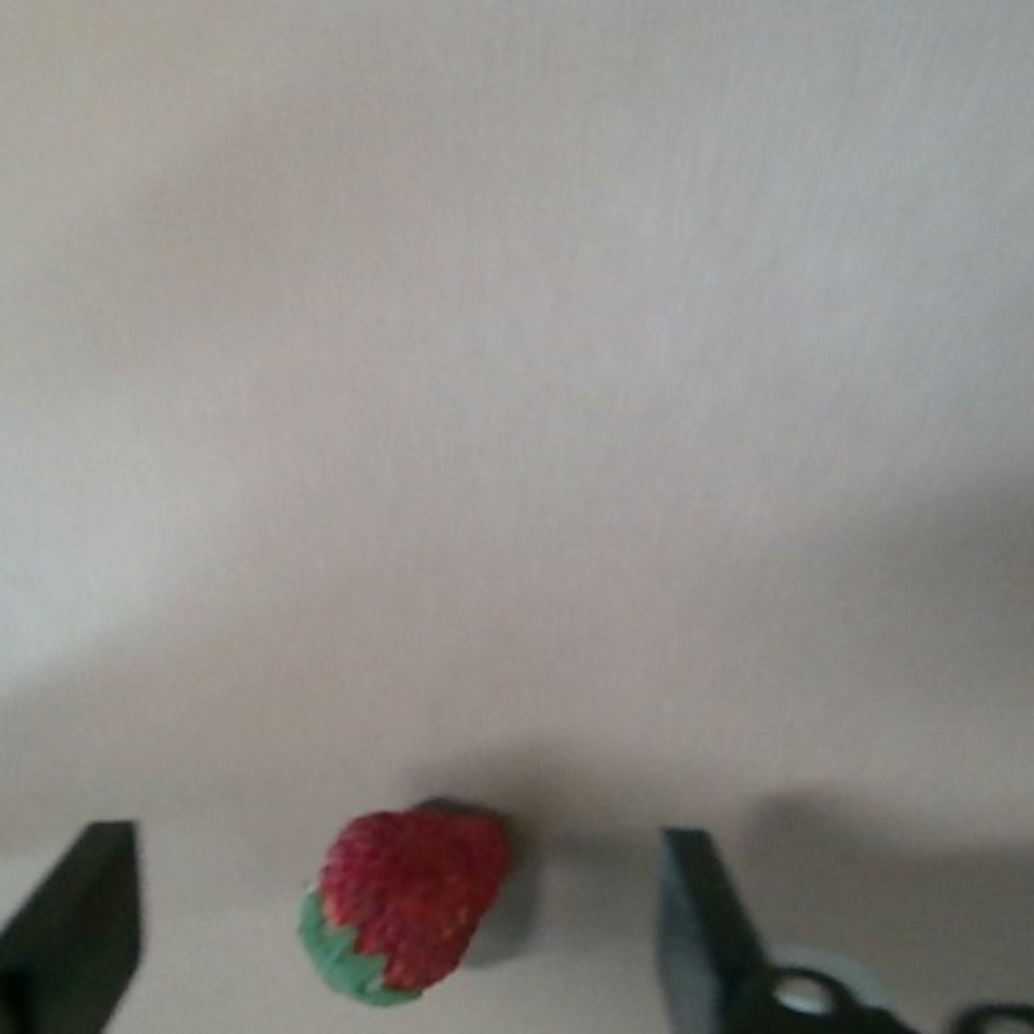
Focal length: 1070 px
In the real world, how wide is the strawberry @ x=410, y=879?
2.7 centimeters.
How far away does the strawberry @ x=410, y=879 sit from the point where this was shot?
16.6 centimeters.
